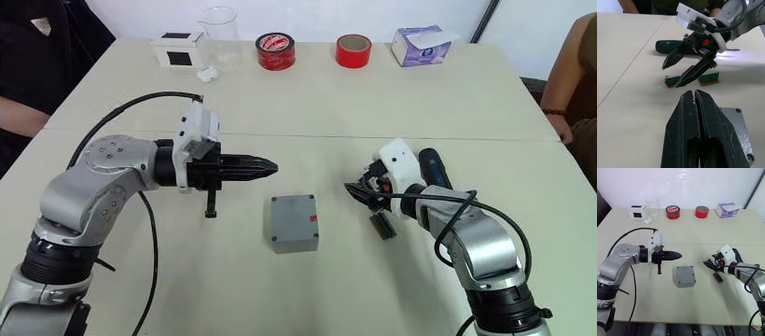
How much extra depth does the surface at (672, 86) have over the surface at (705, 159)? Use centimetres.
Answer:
24.9 cm.
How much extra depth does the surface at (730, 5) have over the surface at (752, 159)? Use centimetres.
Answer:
12.3 cm.
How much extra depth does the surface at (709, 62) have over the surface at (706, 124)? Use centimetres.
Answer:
18.3 cm.
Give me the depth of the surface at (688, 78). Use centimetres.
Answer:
25.2 cm.
